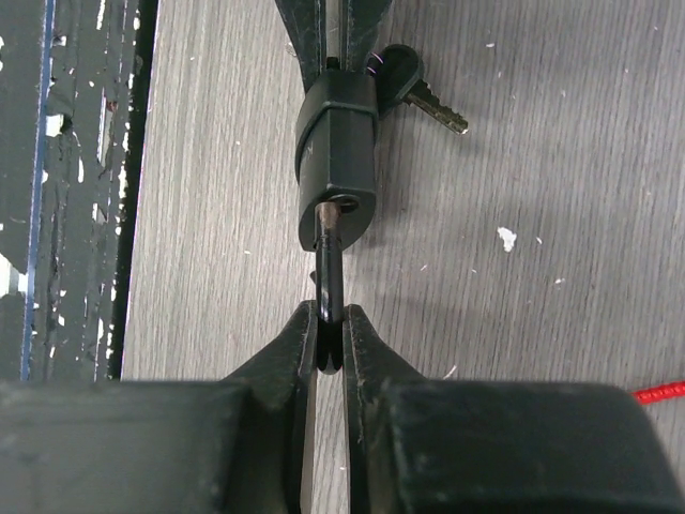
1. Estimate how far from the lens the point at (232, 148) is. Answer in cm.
21.3 cm
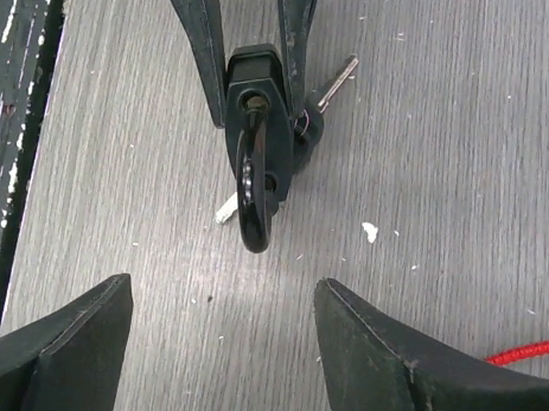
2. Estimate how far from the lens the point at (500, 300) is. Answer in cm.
22.9 cm
